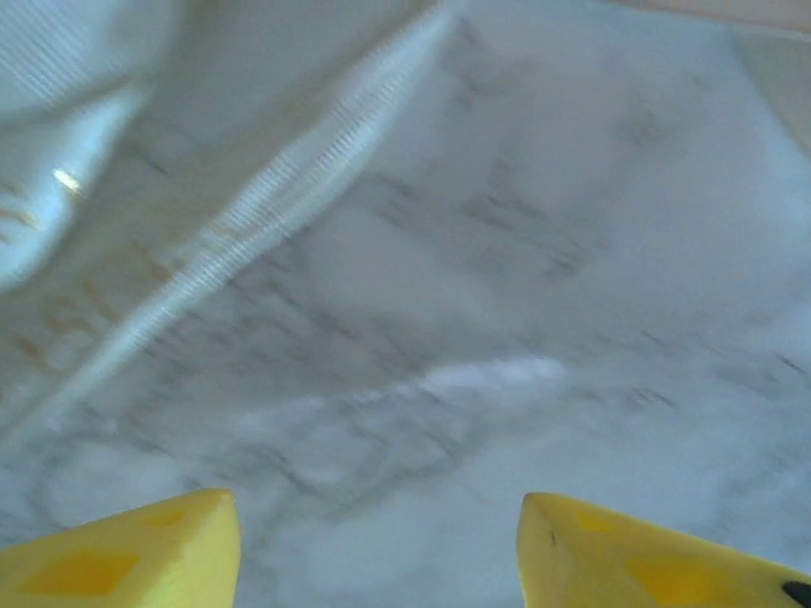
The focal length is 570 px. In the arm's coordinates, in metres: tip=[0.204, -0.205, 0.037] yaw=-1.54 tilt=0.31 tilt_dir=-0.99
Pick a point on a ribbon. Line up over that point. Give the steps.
Ribbon: pixel (275, 188)
Going straight down, the gripper lands at: (346, 440)
Offset right in the picture ~ -0.012 m
Offset up in the picture ~ 0.052 m
Picture right, in the arm's axes = (cos(yaw), sin(yaw)) = (cos(-1.54), sin(-1.54)) = (0.031, -1.000)
Picture up, in the arm's axes = (-sin(yaw), cos(yaw)) = (1.000, 0.031)
Move = offset right * picture right + offset up * picture up = -0.012 * (0.031, -1.000) + 0.052 * (1.000, 0.031) = (0.052, 0.014) m
Target = tip + move = (0.204, -0.205) + (0.052, 0.014) = (0.256, -0.191) m
Length of the move = sqrt(0.052**2 + 0.014**2) = 0.054 m
Already lined up (within 0.02 m)? 0.054 >= 0.02, so no
